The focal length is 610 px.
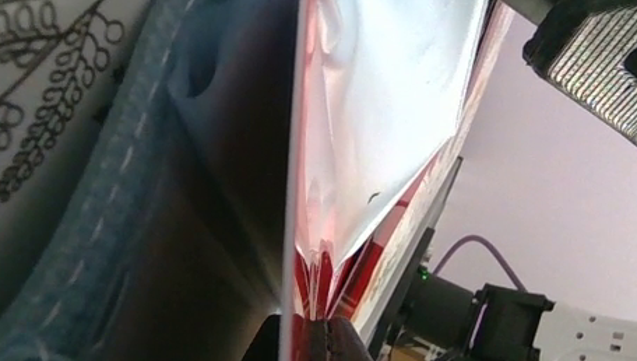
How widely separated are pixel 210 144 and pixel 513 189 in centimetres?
84.0

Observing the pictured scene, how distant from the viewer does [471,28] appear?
114mm

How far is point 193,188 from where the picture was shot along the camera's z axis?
0.214 feet

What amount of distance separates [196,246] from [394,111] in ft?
0.16

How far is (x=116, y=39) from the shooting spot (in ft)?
0.15

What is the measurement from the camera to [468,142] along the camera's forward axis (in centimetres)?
85.6

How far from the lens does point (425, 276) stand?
0.60 m

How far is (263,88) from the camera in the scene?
0.07 m

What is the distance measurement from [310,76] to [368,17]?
1.5cm

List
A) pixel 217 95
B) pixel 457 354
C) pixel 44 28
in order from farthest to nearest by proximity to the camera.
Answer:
pixel 457 354 > pixel 217 95 > pixel 44 28

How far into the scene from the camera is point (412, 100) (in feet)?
0.36

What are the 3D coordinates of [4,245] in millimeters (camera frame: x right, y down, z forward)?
(-23, 5, 44)

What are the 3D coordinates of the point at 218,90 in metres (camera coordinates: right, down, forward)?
(-0.010, -0.009, 0.060)

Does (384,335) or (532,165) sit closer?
(384,335)

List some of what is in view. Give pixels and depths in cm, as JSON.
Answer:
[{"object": "teal cover", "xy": [109, 217], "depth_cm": 5.3}]

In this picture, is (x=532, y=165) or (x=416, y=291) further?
(x=532, y=165)

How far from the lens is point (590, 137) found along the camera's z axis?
0.79m

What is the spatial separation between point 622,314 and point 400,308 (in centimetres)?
44.0
